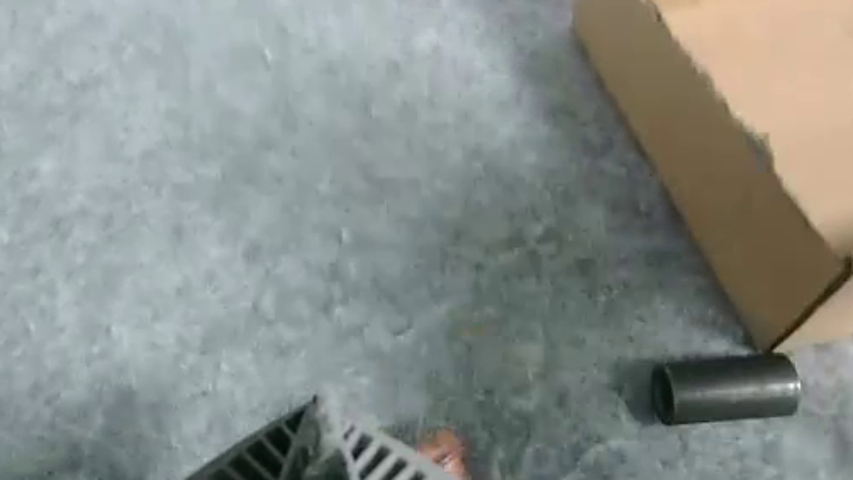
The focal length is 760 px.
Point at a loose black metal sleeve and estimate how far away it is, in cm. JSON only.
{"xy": [730, 389], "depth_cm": 20.5}
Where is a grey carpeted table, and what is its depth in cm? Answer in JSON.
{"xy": [73, 243], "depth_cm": 25.5}
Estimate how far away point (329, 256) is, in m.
0.248
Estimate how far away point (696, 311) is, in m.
0.232
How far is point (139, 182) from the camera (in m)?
0.267
